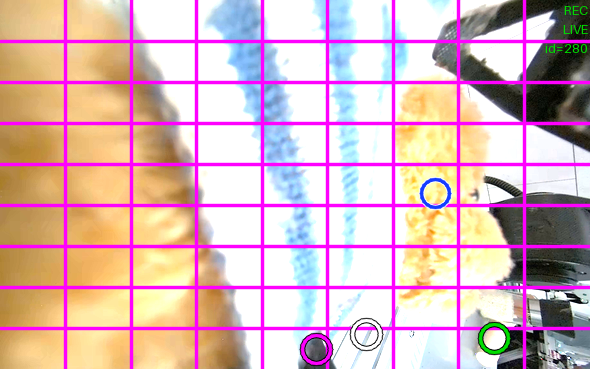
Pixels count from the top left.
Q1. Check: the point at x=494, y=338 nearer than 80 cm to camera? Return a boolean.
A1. true

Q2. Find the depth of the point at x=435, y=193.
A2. 8.6 cm

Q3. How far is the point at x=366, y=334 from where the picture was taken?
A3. 20.3 cm

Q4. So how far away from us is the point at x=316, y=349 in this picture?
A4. 6.6 cm

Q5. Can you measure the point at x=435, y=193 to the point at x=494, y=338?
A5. 65.2 cm

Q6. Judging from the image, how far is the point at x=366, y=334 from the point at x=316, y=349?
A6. 17.3 cm

